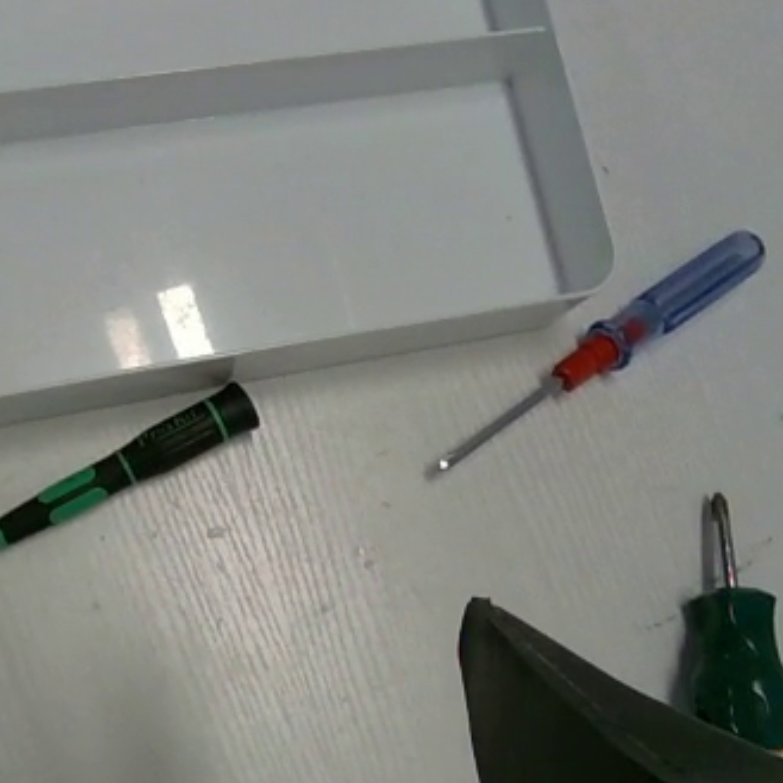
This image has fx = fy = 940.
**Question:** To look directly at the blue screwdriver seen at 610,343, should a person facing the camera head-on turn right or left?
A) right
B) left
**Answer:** B

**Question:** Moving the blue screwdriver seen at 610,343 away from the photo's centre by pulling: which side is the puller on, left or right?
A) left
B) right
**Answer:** B

